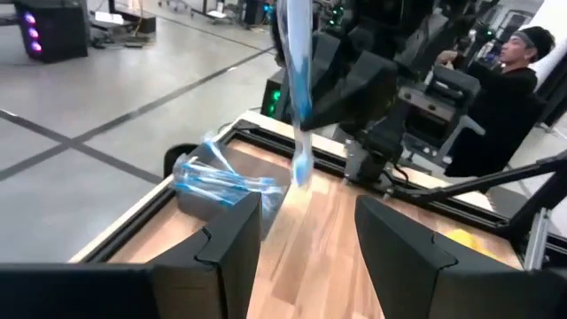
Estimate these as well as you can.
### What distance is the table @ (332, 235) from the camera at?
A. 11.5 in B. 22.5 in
B

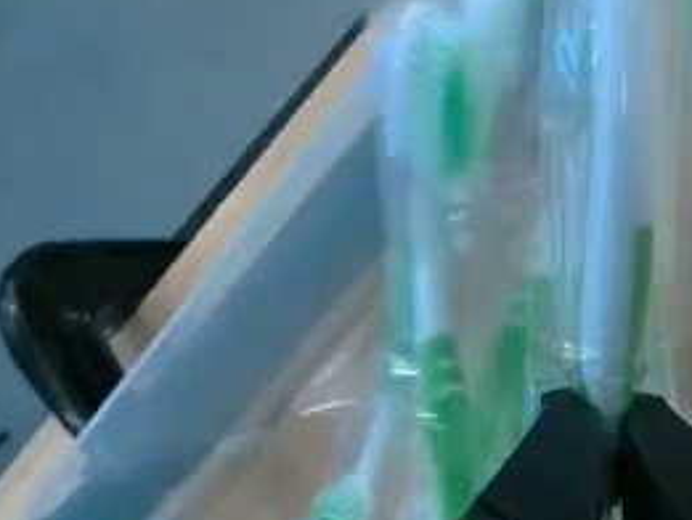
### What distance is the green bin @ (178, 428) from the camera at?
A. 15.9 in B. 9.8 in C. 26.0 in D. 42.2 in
B

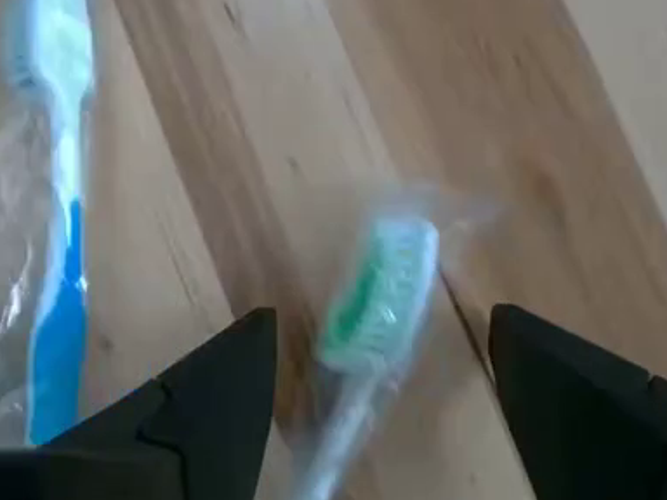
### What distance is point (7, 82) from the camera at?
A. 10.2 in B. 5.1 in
B

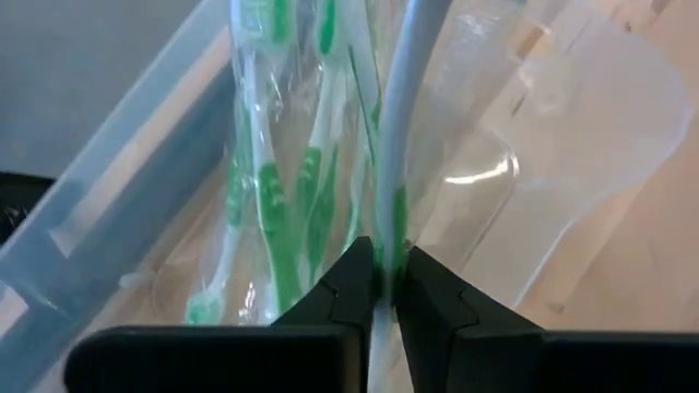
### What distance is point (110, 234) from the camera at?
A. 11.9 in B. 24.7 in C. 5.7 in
C

